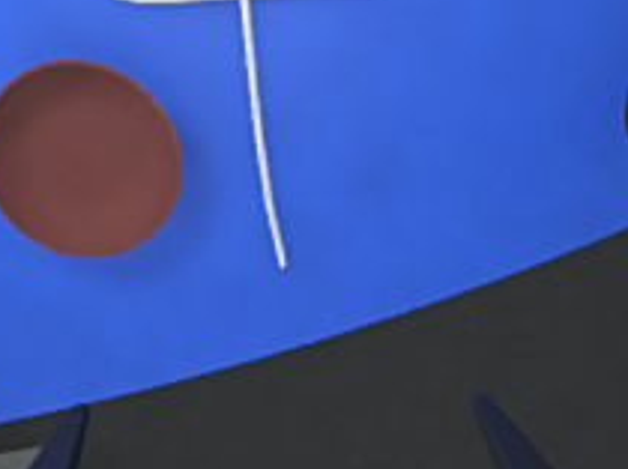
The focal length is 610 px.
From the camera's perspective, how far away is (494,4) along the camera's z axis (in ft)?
1.124

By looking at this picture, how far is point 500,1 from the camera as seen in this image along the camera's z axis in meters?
0.342

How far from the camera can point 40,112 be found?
0.343 m

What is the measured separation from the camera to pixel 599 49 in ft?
1.185

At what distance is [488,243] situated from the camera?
421 mm

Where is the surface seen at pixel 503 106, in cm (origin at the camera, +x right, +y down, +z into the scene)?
(12.3, -8.0, 37.4)

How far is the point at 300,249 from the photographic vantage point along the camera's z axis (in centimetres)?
41.0

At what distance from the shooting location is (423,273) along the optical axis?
42.8 cm

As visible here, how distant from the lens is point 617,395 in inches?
63.15

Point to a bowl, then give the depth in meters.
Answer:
(79, 159), 0.361 meters
